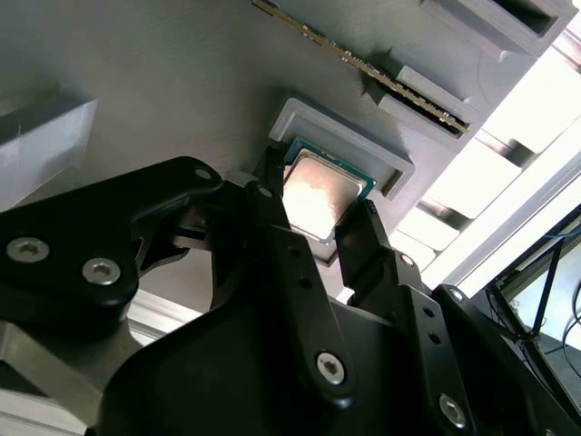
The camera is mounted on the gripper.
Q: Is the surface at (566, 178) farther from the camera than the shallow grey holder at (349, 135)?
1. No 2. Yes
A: 2
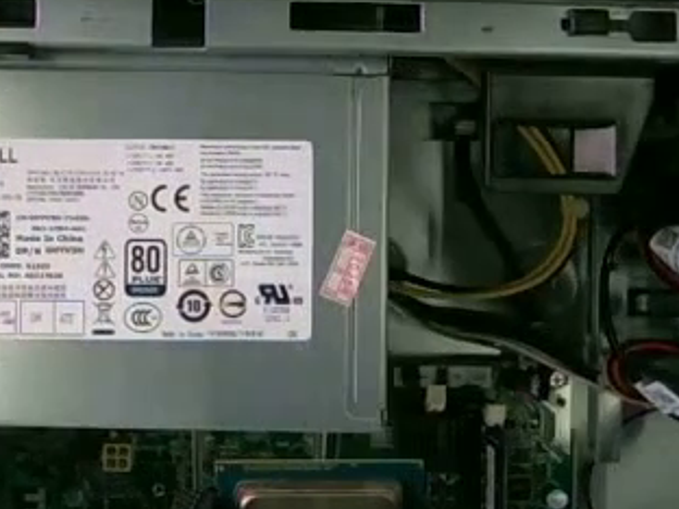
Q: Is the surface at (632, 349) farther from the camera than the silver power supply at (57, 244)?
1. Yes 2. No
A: 1
